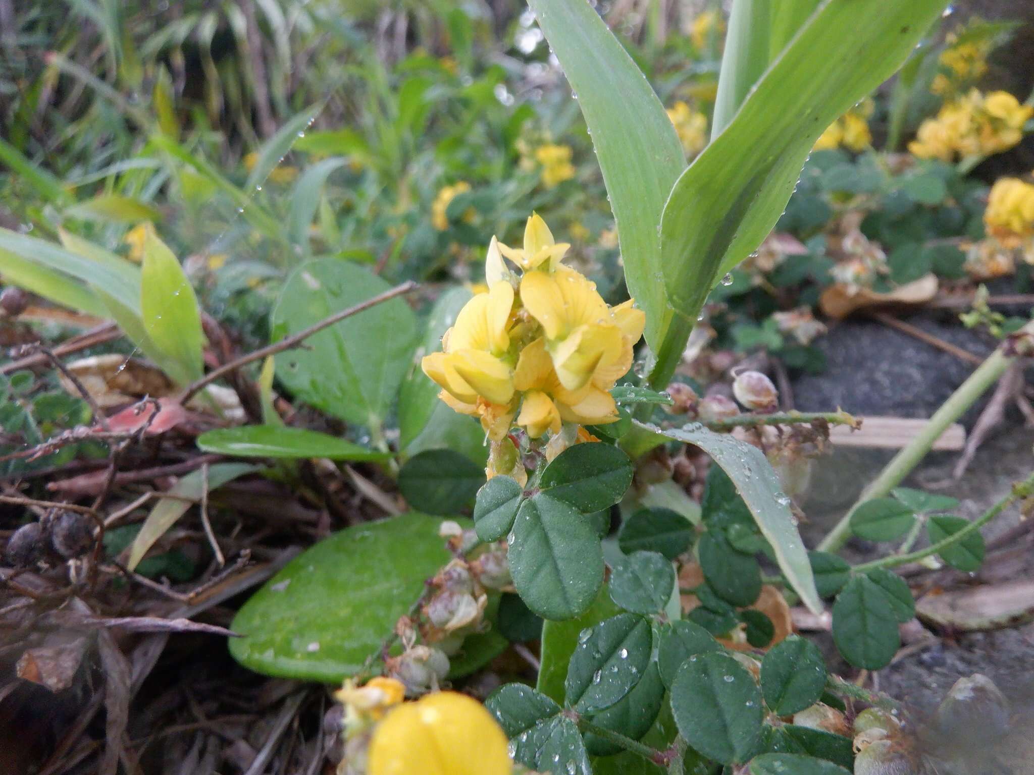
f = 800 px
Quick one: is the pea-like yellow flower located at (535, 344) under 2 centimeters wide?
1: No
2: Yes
1
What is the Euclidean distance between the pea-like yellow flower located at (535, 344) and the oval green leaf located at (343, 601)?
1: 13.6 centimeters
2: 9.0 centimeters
2
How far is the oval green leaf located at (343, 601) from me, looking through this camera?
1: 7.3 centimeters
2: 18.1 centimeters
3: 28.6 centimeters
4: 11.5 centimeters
2
